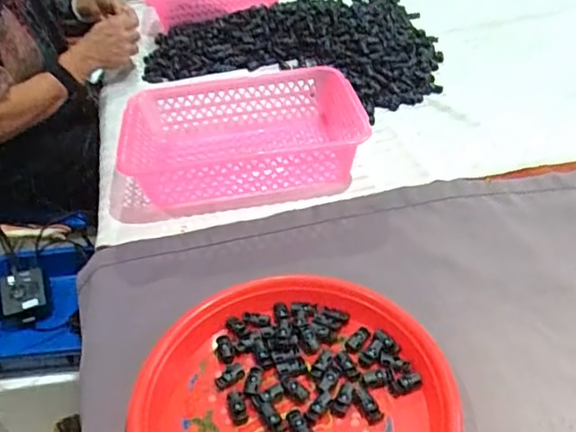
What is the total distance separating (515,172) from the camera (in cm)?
70.2

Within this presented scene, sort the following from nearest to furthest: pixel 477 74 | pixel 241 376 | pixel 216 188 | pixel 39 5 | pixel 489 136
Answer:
1. pixel 241 376
2. pixel 216 188
3. pixel 489 136
4. pixel 477 74
5. pixel 39 5

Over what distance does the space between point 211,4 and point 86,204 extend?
1.692 feet

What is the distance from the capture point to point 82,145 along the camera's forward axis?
0.998 meters

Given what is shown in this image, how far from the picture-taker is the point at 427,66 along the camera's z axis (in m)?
0.922

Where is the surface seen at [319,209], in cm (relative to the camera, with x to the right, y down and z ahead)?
(3.8, -0.8, 66.5)

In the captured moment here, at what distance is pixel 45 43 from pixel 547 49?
911 millimetres

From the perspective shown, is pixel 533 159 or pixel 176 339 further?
pixel 533 159

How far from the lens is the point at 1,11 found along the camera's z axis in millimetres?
911

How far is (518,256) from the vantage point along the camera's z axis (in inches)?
22.85

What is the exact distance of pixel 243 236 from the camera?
639 millimetres

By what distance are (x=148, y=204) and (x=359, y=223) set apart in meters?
0.276

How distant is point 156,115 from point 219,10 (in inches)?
20.05

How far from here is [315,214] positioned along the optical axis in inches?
25.98

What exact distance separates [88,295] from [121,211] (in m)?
0.149

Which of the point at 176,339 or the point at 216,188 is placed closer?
the point at 176,339

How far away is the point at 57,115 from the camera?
3.152 feet

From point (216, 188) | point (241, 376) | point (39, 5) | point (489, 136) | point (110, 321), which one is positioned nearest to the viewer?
point (241, 376)

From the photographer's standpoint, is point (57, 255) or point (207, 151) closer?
point (207, 151)

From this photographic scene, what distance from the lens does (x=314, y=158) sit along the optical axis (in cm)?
66.0

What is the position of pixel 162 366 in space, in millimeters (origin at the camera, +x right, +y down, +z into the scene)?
(-111, 134, 485)

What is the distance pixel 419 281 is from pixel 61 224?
30.48 inches

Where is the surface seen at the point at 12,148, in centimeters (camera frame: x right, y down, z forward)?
(-50.8, -12.4, 99.1)
